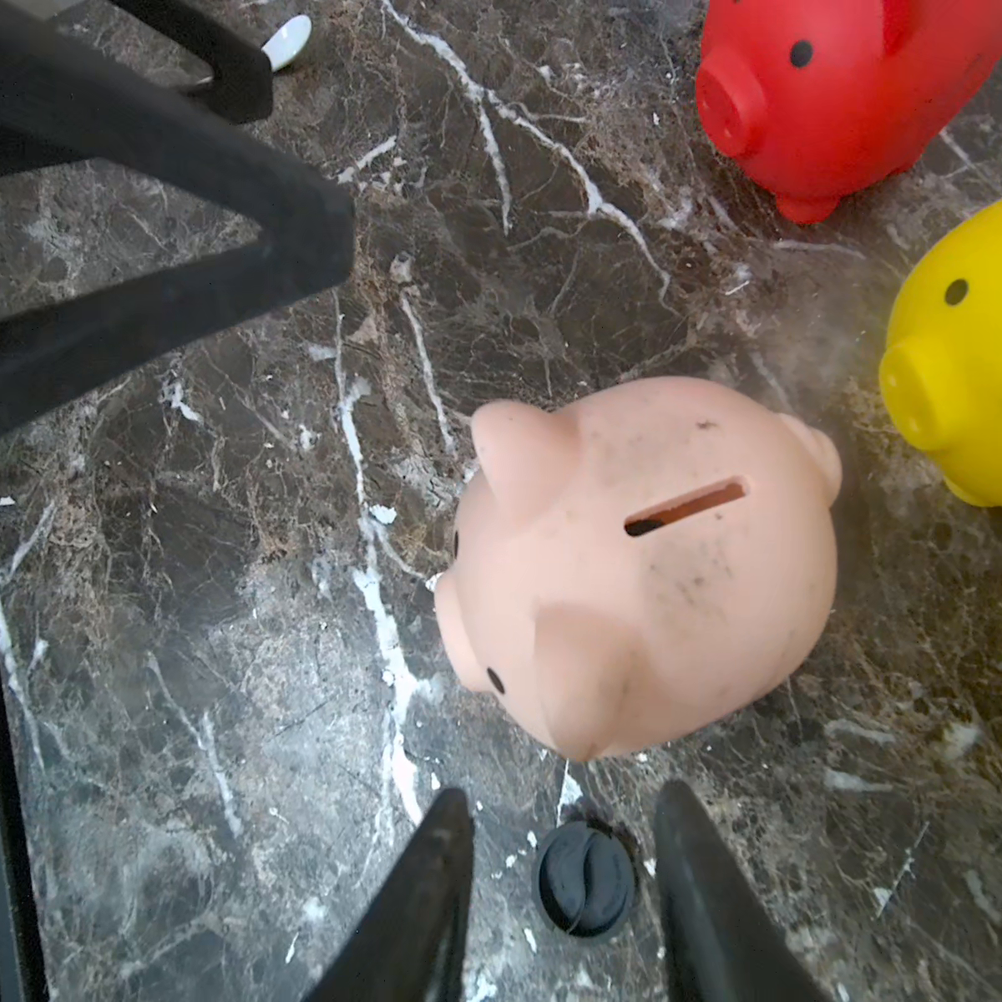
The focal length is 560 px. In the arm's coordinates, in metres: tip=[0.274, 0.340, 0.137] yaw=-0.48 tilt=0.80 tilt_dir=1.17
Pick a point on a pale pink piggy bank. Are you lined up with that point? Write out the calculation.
Pale pink piggy bank: pixel (638, 586)
Where the gripper would land if lowered straight down: (589, 756)
Gap right in the image ≈ 0.015 m
Gap up in the image ≈ 0.041 m
Image right, in the arm's axes = (cos(yaw), sin(yaw)) = (cos(-0.48), sin(-0.48)) = (0.887, -0.462)
Image up, in the arm's axes = (-sin(yaw), cos(yaw)) = (0.462, 0.887)
Move = gap right × image right + gap up × image up = 0.015 × (0.887, -0.462) + 0.041 × (0.462, 0.887) = (0.032, 0.029) m
Target = tip + move = (0.274, 0.340) + (0.032, 0.029) = (0.306, 0.369) m
Length of the move = √(0.032² + 0.029²) = 0.043 m
Lined up (within 0.02 m)? 0.043 ≥ 0.02, so no
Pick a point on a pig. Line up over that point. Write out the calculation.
Pig: pixel (832, 85)
Where the gripper would land if lowered straight down: (589, 756)
Gap right in the image ≈ 0.089 m
Gap up in the image ≈ 0.210 m
Image right, in the arm's axes = (cos(yaw), sin(yaw)) = (cos(-0.48), sin(-0.48)) = (0.887, -0.462)
Image up, in the arm's axes = (-sin(yaw), cos(yaw)) = (0.462, 0.887)
Move = gap right × image right + gap up × image up = 0.089 × (0.887, -0.462) + 0.210 × (0.462, 0.887) = (0.176, 0.145) m
Target = tip + move = (0.274, 0.340) + (0.176, 0.145) = (0.450, 0.485) m
Length of the move = √(0.176² + 0.145²) = 0.228 m
Already lined up (within 0.02 m)? 0.228 ≥ 0.02, so no
